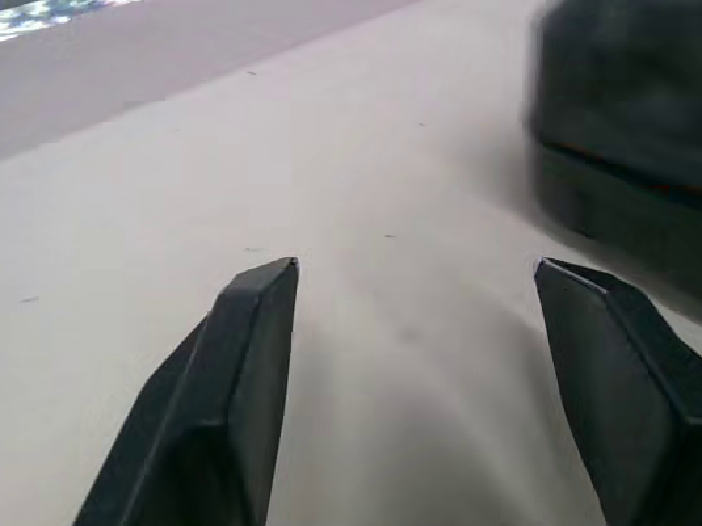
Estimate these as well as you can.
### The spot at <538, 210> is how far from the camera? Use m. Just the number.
0.144

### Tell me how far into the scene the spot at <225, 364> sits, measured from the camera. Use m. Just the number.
0.066

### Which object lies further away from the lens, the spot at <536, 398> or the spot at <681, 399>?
spot at <536, 398>

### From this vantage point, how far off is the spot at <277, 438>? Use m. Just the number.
0.083

